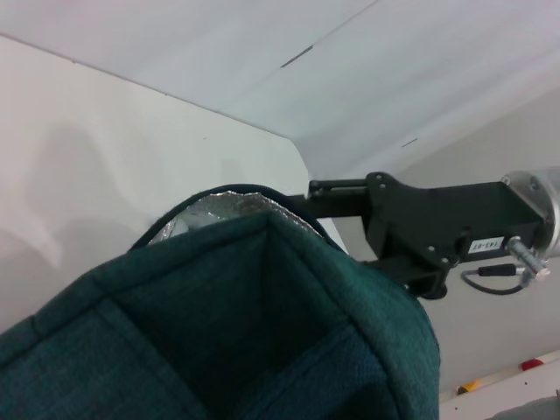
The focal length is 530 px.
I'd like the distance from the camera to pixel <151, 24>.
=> 47.1 cm
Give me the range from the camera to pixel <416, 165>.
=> 150.1 cm
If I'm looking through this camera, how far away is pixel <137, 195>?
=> 46.9 cm
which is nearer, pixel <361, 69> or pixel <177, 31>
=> pixel <177, 31>
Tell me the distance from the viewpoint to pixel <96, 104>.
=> 48.2 cm
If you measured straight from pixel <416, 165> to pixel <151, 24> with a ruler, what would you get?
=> 115.0 cm
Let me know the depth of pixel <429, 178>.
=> 149.4 cm
